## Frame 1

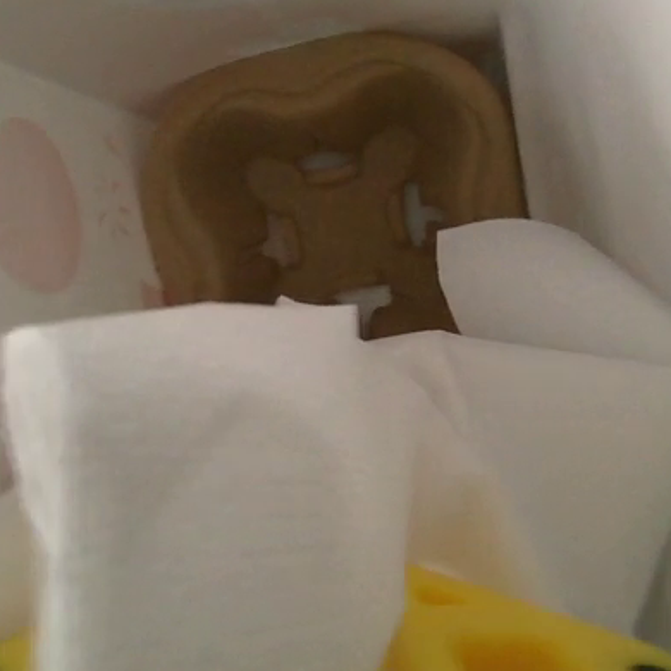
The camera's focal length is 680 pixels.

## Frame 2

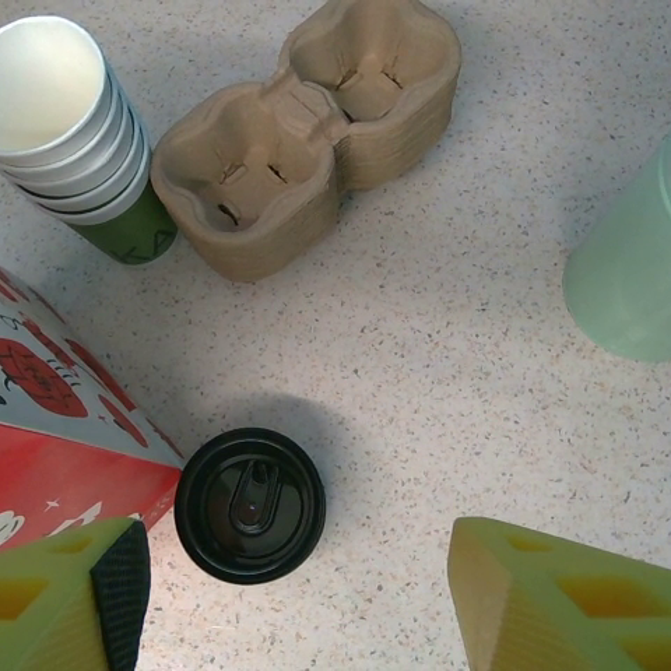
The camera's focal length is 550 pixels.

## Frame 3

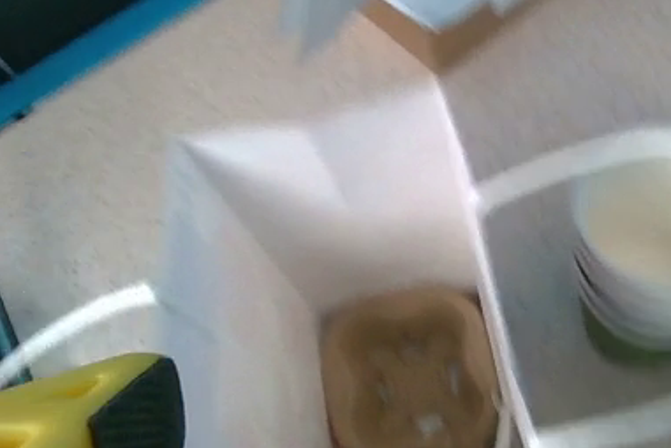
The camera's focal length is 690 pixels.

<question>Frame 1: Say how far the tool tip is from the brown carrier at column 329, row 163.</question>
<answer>Around 15.7 cm</answer>
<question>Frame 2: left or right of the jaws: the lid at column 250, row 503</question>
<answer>Left</answer>
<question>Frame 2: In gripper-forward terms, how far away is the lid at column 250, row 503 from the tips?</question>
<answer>Around 19.1 cm</answer>
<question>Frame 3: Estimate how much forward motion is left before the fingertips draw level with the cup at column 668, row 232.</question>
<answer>Around 21.7 cm</answer>
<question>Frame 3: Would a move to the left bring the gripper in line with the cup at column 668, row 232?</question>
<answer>No</answer>
